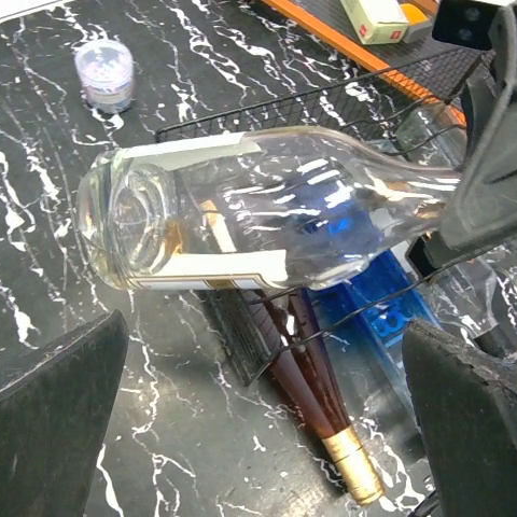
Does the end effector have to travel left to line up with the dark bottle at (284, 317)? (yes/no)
No.
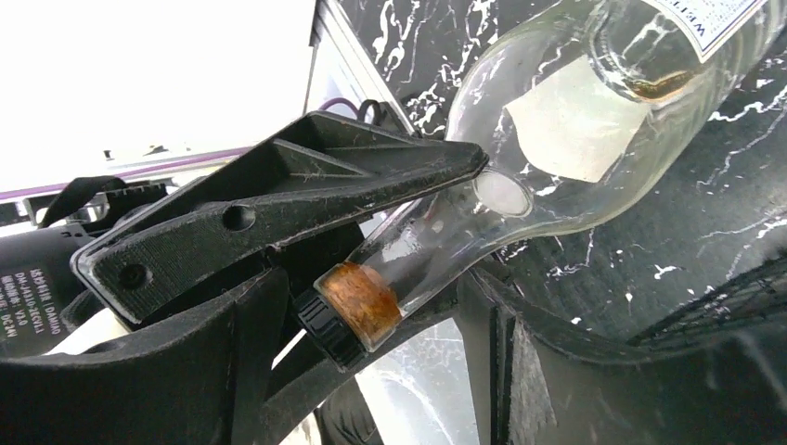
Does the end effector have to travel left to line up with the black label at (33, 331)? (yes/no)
Yes.
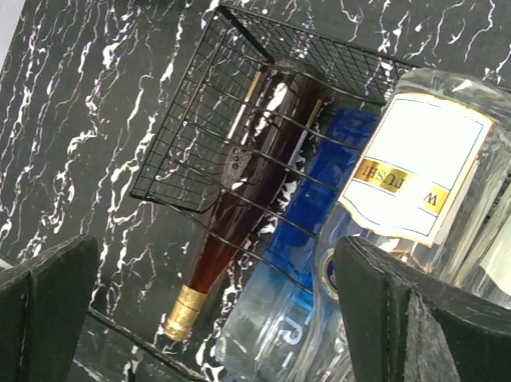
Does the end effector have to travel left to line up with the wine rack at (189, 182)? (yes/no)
Yes.
